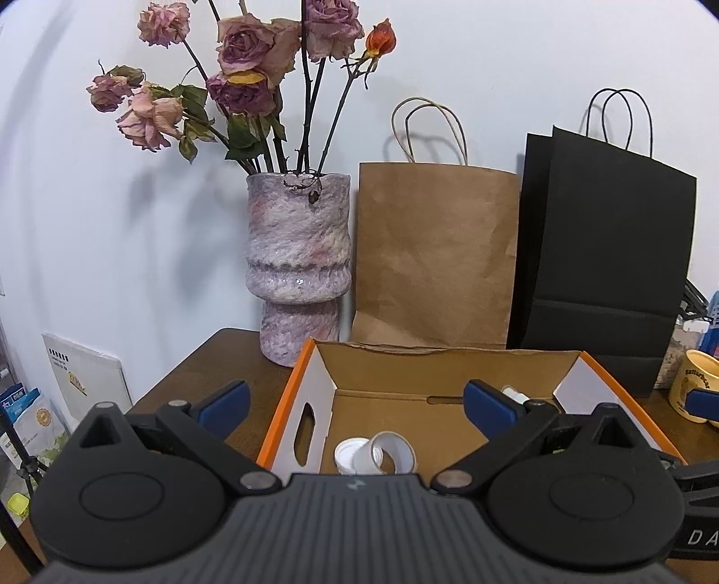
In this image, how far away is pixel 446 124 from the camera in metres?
0.397

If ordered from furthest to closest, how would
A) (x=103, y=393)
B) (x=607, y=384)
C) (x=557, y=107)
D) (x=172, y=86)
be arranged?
(x=103, y=393), (x=172, y=86), (x=557, y=107), (x=607, y=384)

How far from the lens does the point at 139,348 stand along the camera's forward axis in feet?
2.027

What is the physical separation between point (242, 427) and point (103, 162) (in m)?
0.597

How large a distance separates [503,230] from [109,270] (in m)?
0.730

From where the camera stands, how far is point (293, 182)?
332 mm

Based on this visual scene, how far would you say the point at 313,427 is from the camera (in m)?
0.276

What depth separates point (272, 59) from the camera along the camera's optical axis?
229 millimetres

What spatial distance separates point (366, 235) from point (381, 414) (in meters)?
0.221

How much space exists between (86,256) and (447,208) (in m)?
0.740

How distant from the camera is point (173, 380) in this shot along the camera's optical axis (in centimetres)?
36.7

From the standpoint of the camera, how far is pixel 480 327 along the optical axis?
39.8 cm

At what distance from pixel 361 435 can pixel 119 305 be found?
59.9cm

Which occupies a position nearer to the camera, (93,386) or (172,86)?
(172,86)

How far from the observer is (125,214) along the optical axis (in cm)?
51.9

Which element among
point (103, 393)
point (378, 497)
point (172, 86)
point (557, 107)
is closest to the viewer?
point (378, 497)

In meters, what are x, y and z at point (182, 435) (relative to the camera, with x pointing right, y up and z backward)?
(-0.045, -0.035, -0.073)

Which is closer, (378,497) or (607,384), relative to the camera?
(378,497)

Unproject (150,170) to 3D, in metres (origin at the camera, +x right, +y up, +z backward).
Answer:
(-0.369, 0.230, -0.484)

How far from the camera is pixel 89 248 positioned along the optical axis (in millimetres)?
560

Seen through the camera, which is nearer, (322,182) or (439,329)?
(322,182)

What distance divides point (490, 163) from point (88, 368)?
101.1cm

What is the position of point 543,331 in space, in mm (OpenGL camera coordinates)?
(219, -38, -352)
